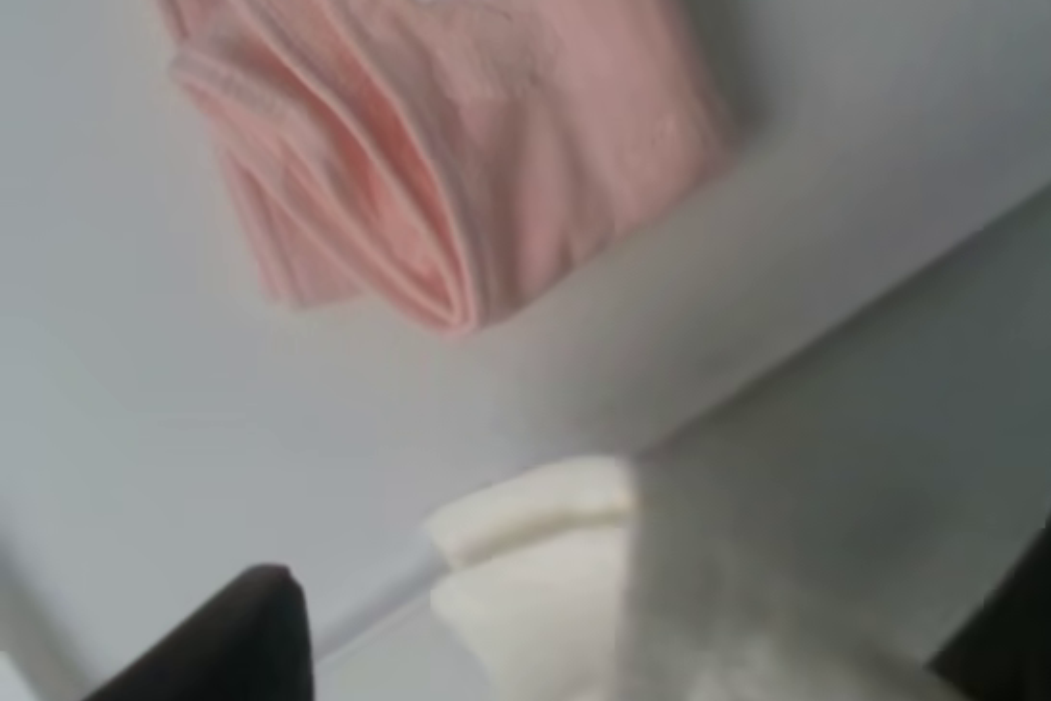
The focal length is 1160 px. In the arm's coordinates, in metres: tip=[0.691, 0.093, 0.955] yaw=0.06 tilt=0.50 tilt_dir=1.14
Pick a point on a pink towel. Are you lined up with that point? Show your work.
Pink towel: pixel (414, 102)
Spot straight below the gripper: (445, 453)
Gap right in the image ≈ -0.014 m
Gap up in the image ≈ 0.085 m
Image right, in the arm's axes = (cos(yaw), sin(yaw)) = (cos(0.06), sin(0.06)) = (0.998, 0.060)
Image up, in the arm's axes = (-sin(yaw), cos(yaw)) = (-0.060, 0.998)
Move = gap right × image right + gap up × image up = -0.014 × (0.998, 0.060) + 0.085 × (-0.060, 0.998) = (-0.019, 0.084) m
New position = tip + move = (0.691, 0.093) + (-0.019, 0.084) = (0.672, 0.177) m
Distance to move = √((-0.019)² + 0.084²) = 0.086 m
Lined up (within 0.02 m)? 0.086 ≥ 0.02, so no
